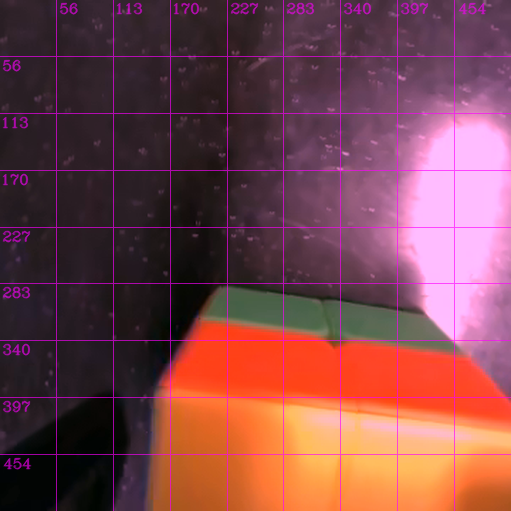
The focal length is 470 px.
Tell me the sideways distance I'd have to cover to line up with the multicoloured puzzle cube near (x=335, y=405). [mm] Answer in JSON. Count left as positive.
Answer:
{"left_mm": -7}
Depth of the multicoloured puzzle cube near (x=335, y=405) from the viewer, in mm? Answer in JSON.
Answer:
{"value_mm": 68}
